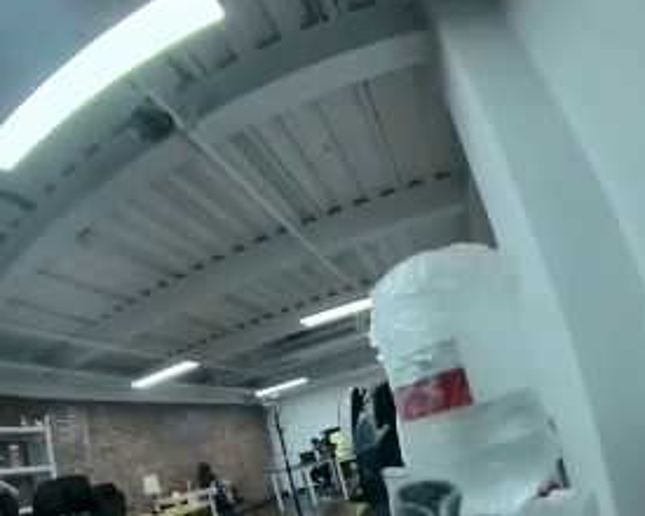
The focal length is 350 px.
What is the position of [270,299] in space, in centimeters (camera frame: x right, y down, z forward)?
(-61.8, 47.1, 441.1)

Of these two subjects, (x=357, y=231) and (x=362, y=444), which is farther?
(x=357, y=231)

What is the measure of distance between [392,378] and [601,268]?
650 millimetres

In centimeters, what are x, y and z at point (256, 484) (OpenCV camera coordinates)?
(-101.3, 277.1, 409.3)

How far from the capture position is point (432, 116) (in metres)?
2.55

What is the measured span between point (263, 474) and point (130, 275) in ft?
9.10

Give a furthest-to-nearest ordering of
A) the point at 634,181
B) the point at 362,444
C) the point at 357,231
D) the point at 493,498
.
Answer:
the point at 357,231 > the point at 362,444 > the point at 634,181 > the point at 493,498

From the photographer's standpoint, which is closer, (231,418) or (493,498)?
(493,498)

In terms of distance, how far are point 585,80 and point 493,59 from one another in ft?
1.43

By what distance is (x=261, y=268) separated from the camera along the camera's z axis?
3.43 metres

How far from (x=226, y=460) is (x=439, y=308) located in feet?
15.49

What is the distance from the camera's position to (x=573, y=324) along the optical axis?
2.325ft

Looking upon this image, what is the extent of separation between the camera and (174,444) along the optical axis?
4625mm

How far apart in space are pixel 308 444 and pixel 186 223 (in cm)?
271.5

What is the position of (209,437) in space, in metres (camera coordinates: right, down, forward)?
(-1.593, 2.210, 4.412)

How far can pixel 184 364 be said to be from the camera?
4528mm

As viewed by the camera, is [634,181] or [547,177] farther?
[547,177]

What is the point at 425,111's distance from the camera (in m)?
2.51

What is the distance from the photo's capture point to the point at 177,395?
465.6 cm

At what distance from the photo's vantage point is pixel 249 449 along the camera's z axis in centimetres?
429.6

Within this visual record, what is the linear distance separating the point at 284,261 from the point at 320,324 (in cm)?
135.1

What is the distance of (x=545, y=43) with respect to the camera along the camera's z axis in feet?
3.19

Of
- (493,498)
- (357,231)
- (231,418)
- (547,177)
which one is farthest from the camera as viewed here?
(231,418)
